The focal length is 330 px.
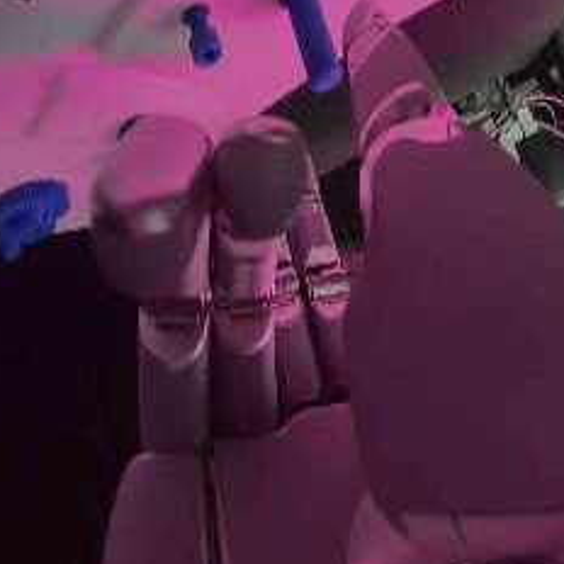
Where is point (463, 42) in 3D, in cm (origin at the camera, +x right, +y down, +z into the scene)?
(18.5, -20.4, 27.0)

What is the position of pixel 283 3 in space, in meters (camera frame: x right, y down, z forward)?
(-0.005, -0.107, 0.137)

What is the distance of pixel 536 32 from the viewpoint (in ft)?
0.968

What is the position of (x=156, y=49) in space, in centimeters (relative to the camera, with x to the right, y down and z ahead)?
(-6.5, -8.3, 13.9)

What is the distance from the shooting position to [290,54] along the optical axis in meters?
0.194

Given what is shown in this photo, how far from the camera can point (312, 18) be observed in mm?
125

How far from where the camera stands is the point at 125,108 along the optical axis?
17.4cm

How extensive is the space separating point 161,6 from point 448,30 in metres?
0.257

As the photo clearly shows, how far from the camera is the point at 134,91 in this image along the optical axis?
164 mm

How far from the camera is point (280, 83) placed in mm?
230

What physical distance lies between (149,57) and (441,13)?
0.718 feet

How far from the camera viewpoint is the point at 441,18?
0.209 metres

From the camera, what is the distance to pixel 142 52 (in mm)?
137

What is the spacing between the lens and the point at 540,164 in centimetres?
104.9
